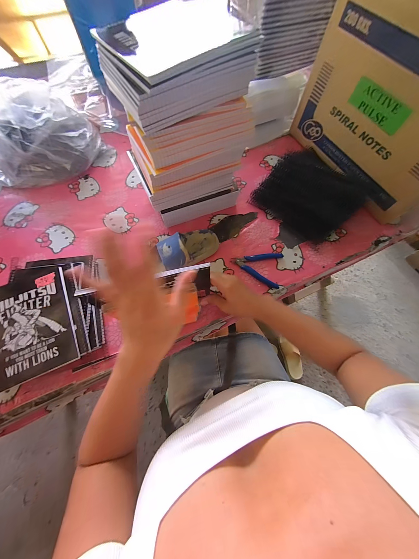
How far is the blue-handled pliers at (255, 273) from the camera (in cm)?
47.6
